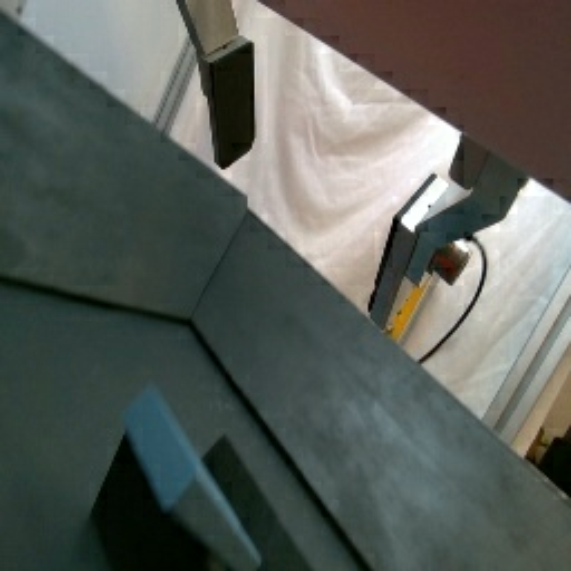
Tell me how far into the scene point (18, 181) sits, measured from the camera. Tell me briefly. Estimated at 34.3 cm.
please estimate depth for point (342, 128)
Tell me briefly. About 76.9 cm from the camera.
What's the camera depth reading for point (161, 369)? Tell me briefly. 39.1 cm from the camera.
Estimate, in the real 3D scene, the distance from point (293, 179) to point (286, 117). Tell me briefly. Estimated: 13.0 cm.
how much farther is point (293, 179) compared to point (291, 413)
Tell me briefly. Estimated 38.0 cm.
